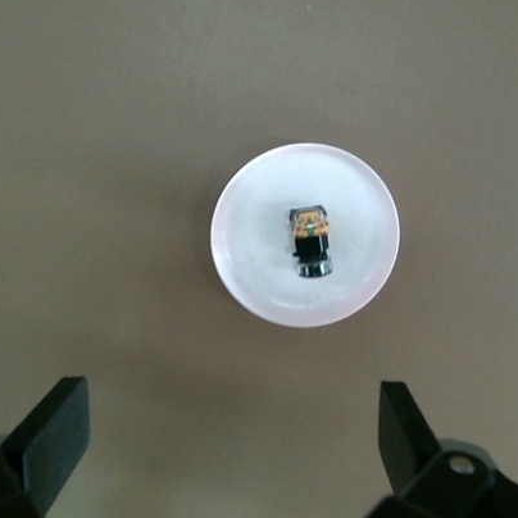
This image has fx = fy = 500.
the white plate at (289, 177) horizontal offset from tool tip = 0.03 m to the right
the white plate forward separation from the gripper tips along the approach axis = 0.33 m
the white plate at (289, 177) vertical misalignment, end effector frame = 0.06 m up
